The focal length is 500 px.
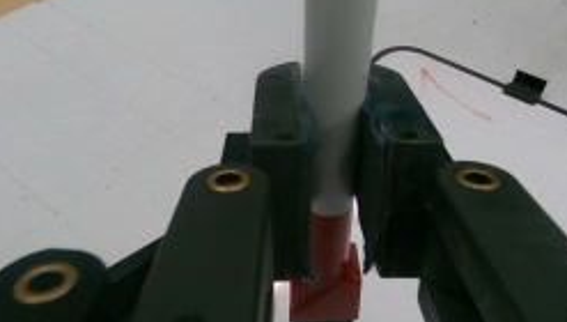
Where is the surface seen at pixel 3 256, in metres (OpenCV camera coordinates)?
(-0.105, 0.035, 0.191)

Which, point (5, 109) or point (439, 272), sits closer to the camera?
point (439, 272)

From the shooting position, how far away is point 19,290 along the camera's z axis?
0.199 ft

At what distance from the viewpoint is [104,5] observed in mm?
310

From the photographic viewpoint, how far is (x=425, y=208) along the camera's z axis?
81 mm

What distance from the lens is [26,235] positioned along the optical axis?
0.197 meters

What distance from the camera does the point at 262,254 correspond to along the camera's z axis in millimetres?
62

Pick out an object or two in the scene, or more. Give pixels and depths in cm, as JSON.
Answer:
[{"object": "marker", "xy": [340, 35], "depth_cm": 8.5}]

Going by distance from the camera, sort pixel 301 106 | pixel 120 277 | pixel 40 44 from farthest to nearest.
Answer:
1. pixel 40 44
2. pixel 301 106
3. pixel 120 277

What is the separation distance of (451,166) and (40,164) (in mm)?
196

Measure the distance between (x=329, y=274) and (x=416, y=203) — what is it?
0.102 ft

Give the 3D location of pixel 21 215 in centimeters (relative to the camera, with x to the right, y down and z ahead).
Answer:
(-10.5, 2.1, 20.4)

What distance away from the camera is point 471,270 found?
2.50 inches

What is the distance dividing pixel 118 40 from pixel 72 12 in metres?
0.046

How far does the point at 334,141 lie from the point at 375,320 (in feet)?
0.309

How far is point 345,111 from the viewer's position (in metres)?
0.094

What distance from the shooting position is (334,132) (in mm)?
96

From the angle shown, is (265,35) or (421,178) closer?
(421,178)
